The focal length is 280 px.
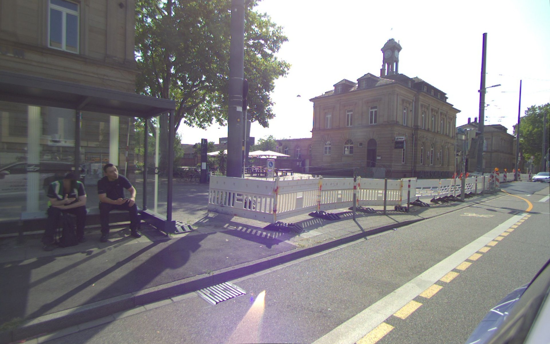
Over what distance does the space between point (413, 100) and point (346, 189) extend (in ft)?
98.8

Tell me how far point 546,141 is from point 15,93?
264 ft

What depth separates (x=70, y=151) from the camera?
39.6 feet

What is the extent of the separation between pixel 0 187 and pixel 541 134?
8846 centimetres

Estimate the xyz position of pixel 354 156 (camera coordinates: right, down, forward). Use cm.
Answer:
(1036, -148, 3550)

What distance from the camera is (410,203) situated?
1185 cm

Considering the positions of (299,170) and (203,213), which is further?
(299,170)

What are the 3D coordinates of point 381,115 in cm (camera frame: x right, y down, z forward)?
(1280, -591, 3294)

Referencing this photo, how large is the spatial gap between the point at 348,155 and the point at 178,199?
29.8m

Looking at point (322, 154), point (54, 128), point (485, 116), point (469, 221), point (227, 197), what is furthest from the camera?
point (322, 154)

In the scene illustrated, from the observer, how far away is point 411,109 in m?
34.4

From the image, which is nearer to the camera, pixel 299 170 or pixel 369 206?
pixel 369 206

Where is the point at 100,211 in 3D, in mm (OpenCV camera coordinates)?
(-3079, 742, 5121)

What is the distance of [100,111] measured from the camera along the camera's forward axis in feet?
19.1

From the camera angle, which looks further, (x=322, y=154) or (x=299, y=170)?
(x=299, y=170)

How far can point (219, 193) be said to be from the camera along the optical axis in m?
7.31

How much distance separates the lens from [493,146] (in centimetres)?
6367

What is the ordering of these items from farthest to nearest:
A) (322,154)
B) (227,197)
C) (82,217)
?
1. (322,154)
2. (227,197)
3. (82,217)

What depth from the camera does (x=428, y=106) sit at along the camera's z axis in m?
36.3

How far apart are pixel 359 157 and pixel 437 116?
527 inches

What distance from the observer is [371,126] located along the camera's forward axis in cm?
3371

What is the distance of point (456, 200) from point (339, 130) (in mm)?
24887

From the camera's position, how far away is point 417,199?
1231 cm
